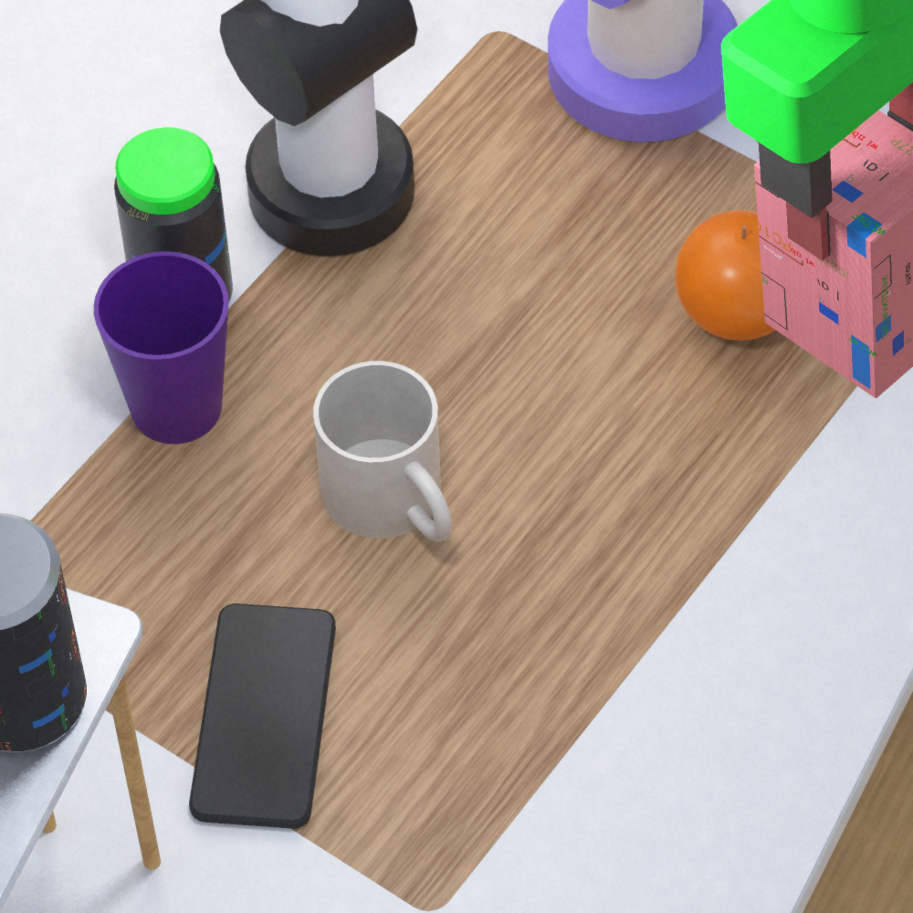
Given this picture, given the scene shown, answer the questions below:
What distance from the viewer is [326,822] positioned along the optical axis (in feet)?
6.17

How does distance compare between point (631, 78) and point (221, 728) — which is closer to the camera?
point (221, 728)

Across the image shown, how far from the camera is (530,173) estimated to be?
2145 mm

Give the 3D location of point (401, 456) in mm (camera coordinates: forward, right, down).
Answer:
(1925, -32, 0)

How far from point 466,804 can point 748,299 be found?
1.179 feet

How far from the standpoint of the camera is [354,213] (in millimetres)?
2085

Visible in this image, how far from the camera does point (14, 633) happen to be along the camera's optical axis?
1.57 metres

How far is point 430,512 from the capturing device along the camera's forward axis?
6.543 feet

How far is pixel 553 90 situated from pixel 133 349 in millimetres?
345

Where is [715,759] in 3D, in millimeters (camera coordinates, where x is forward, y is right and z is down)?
(1899, 147, 171)

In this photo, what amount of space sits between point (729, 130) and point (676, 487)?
0.28 m

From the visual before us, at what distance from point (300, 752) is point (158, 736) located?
0.277 ft

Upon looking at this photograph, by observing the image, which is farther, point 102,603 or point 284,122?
point 284,122

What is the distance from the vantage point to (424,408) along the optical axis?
1973mm

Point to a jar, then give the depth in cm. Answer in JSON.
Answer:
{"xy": [172, 198], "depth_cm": 197.4}

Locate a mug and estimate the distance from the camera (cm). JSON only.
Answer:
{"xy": [381, 452], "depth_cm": 201.9}

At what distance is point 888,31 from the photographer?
1523 mm

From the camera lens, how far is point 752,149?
2.15 meters

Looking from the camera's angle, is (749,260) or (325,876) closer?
(325,876)
